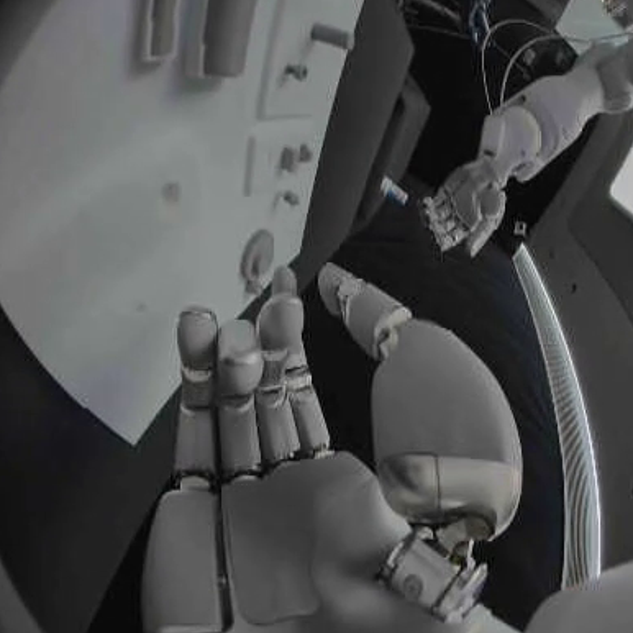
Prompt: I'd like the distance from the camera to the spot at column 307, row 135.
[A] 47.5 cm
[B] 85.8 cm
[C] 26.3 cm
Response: C

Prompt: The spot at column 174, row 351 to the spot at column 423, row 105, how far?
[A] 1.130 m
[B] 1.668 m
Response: B

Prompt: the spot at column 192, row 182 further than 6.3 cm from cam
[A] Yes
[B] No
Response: A

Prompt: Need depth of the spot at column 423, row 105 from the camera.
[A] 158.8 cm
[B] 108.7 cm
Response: B

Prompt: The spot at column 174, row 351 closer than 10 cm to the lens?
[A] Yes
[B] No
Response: B

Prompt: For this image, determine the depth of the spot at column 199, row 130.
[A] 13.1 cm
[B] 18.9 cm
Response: A

